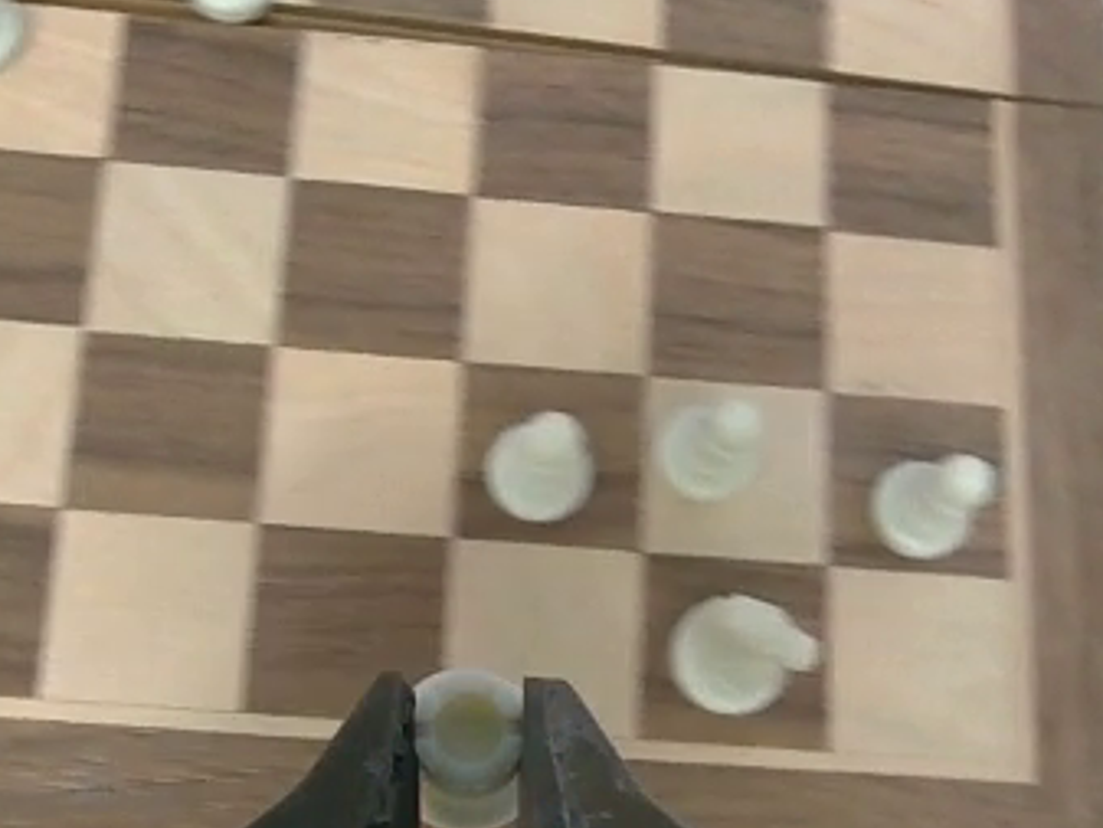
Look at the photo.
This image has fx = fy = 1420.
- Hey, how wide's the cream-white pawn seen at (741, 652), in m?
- roughly 0.021 metres
